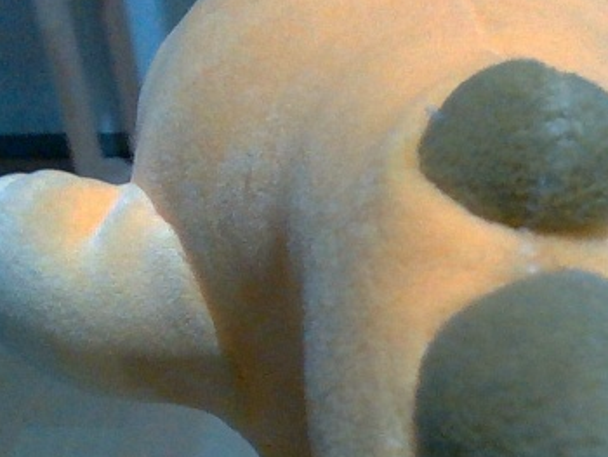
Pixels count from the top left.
<question>Not the pixel distance, the real one: how far is the spot at pixel [440, 143] from the spot at pixel [383, 344]?</question>
<answer>2.0 cm</answer>
<question>Checking: how far is the spot at pixel [440, 112] from my camera right now?</question>
<answer>6.7 cm</answer>
<question>Let me know the depth of the spot at pixel [440, 143].</question>
<answer>6.5 cm</answer>
<question>the camera and the spot at pixel [18, 270] less than 8 cm apart? True or false?</question>
<answer>False</answer>
<question>Who's farther from the camera here, the spot at pixel [350, 341] or the spot at pixel [66, 289]?</question>
<answer>The spot at pixel [66, 289]</answer>
<question>Which is farther from the spot the photo was taken from, the spot at pixel [383, 344] or the spot at pixel [191, 183]?</question>
<answer>The spot at pixel [191, 183]</answer>
<question>What is the distance between the spot at pixel [66, 289] and the spot at pixel [18, 270], measured point to point?</question>
<answer>0.9 cm</answer>
